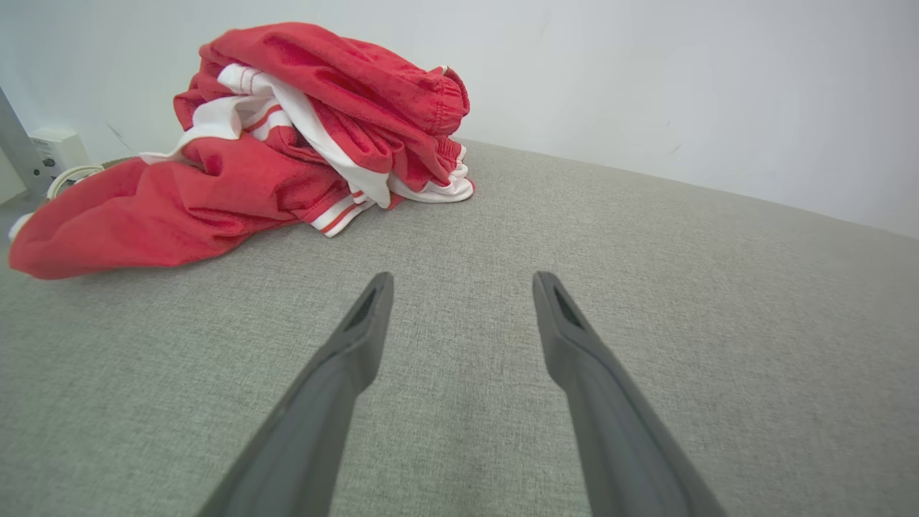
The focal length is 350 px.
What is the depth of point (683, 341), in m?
0.195
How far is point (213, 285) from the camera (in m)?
0.188
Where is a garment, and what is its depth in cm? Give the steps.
Position in the image: (320, 120)
Opposite edges: (213, 42), (249, 234)
Apparent size = √((249 − 213)² + (234 − 42)²) = 195 px
True size ≈ 10.4 cm
Distance from the camera = focal length × true size ÷ apparent size = 350 × 10.4 ÷ 195 = 18.7 cm
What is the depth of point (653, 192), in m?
0.350
